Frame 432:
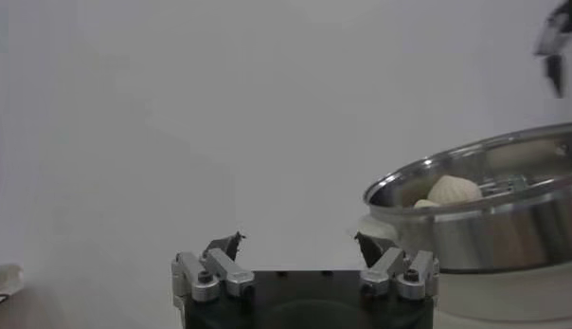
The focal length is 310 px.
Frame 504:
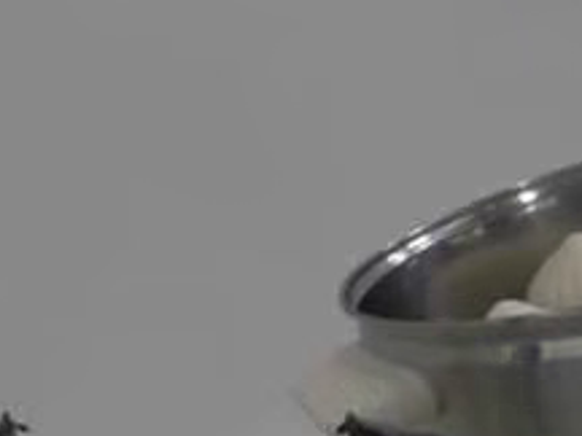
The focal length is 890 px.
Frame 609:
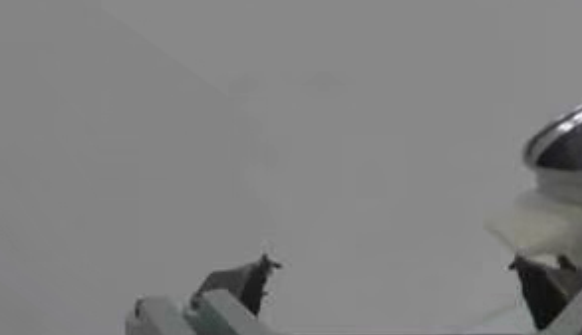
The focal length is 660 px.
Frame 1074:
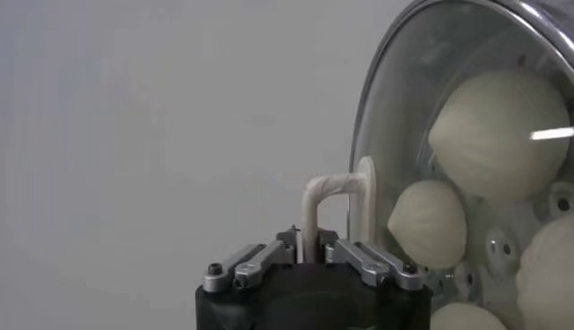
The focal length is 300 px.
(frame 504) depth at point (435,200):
729 millimetres
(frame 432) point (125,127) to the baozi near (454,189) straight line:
586 millimetres
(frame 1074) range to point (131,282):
491 millimetres
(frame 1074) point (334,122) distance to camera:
502 millimetres
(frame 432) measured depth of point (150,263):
630 millimetres
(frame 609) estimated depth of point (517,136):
662 millimetres
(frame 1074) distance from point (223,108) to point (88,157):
237 millimetres
